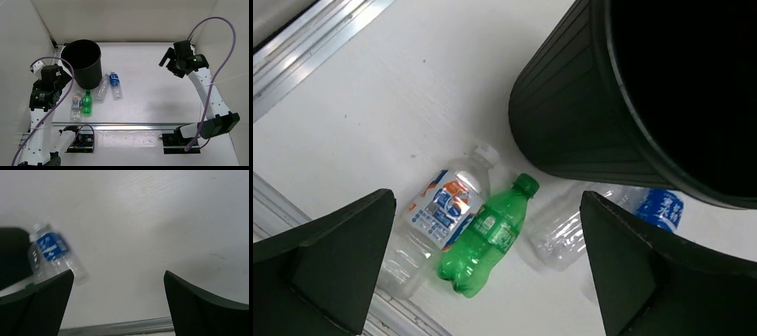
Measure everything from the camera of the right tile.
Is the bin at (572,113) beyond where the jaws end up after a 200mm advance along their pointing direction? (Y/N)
N
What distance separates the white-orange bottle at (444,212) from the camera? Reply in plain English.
The white-orange bottle at (444,212) has a depth from the camera of 364mm.
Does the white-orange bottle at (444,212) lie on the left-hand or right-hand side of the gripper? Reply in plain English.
To line up with the white-orange bottle at (444,212), the gripper must shift left.
